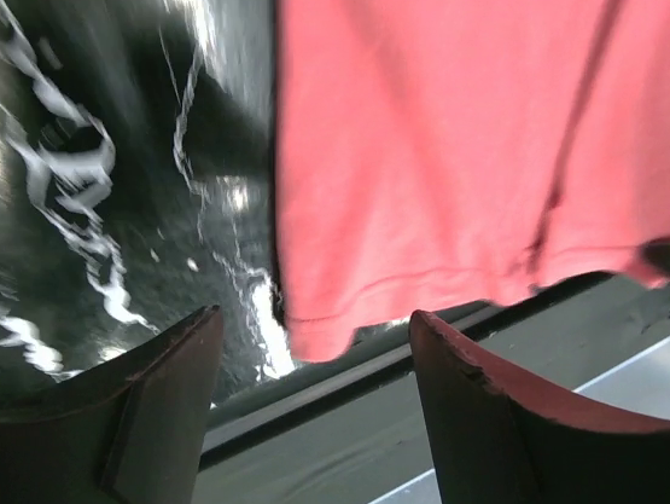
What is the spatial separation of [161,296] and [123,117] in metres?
0.07

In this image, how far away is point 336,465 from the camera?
0.979 feet

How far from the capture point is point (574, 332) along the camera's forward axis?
350 mm

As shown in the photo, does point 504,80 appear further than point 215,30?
Yes

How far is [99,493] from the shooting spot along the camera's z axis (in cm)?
6.8

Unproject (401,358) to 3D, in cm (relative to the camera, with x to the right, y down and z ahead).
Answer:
(3.9, 6.2, 27.7)

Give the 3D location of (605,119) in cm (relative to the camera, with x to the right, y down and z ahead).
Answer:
(13.8, -6.8, 24.3)

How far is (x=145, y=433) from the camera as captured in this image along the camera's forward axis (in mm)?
85

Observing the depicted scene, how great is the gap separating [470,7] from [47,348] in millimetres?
203

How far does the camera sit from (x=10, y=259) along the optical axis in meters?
0.15

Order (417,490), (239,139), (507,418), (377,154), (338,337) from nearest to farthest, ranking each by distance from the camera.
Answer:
(507,418) < (239,139) < (377,154) < (338,337) < (417,490)

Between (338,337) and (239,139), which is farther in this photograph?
(338,337)

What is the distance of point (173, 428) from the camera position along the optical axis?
100 millimetres

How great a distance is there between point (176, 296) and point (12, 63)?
95mm

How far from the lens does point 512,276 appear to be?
0.28 meters

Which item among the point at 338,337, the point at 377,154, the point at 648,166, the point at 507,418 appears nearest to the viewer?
the point at 507,418

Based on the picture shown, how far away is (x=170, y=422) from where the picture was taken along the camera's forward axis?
0.323ft

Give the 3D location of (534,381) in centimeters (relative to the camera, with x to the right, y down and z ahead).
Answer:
(3.8, 2.4, 8.9)

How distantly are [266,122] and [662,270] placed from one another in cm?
26.1

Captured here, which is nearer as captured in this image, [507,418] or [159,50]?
[507,418]

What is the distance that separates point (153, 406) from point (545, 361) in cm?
33.1

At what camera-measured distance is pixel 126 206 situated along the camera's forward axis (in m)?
0.16

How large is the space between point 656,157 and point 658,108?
28 mm
